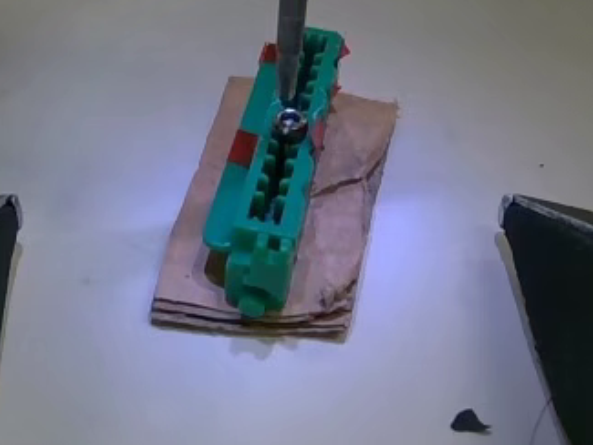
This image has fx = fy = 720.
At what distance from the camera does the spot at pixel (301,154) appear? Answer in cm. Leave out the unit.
10.0
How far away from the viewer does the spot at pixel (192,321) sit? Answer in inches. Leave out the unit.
3.9
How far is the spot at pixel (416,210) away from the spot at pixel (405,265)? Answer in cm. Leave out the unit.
1.1
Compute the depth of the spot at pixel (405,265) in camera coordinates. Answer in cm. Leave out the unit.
10.8
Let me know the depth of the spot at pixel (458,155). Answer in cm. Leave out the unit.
12.2
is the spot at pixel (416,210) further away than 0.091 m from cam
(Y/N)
Y.
